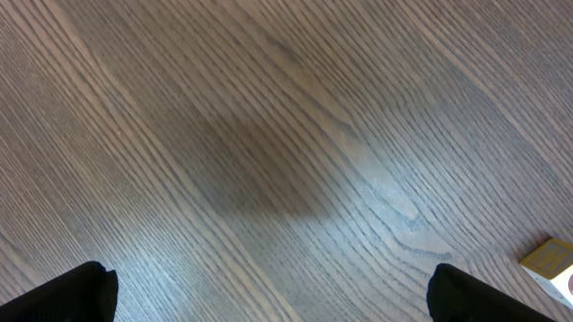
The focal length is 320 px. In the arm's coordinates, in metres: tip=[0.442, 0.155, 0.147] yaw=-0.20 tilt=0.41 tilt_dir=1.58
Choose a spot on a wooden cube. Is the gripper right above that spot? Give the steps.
Wooden cube: pixel (548, 264)
Where the gripper would land: (278, 201)
Gap right in the picture ≈ 0.181 m
Gap up in the picture ≈ -0.035 m
Picture right, in the arm's axes = (cos(yaw), sin(yaw)) = (cos(-0.20), sin(-0.20)) = (0.980, -0.199)
Picture up, in the arm's axes = (-sin(yaw), cos(yaw)) = (0.199, 0.980)
Move = gap right × picture right + gap up × picture up = 0.181 × (0.980, -0.199) + (-0.035) × (0.199, 0.980) = (0.170, -0.070) m
Goal = tip + move = (0.442, 0.155) + (0.170, -0.070) = (0.612, 0.085) m
Length of the move = √(0.170² + (-0.070)²) = 0.184 m
Lined up (within 0.02 m)? 0.184 ≥ 0.02, so no
